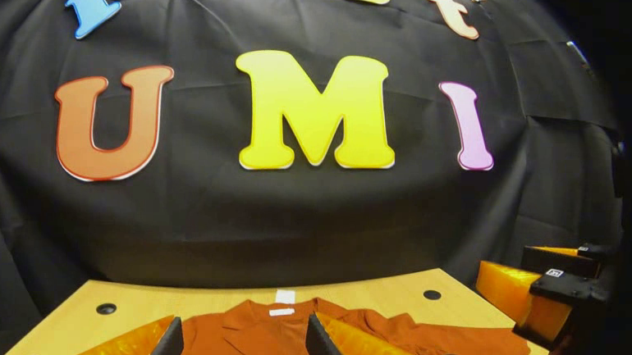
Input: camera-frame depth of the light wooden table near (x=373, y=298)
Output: Approximately 565 millimeters
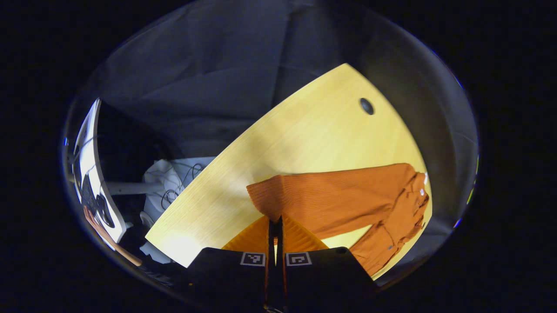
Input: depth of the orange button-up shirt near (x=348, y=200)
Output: Approximately 223 millimeters
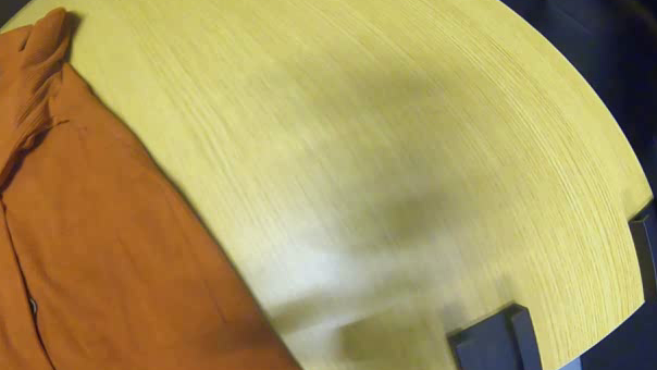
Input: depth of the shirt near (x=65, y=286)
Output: Approximately 232 millimeters
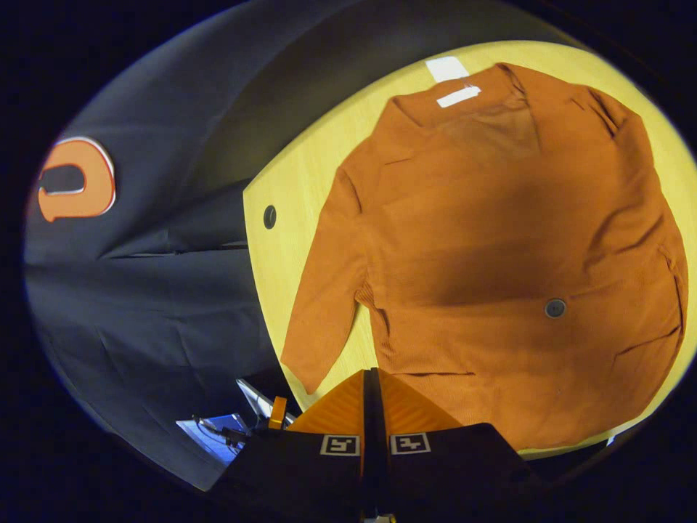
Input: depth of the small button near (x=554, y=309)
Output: Approximately 158 millimeters
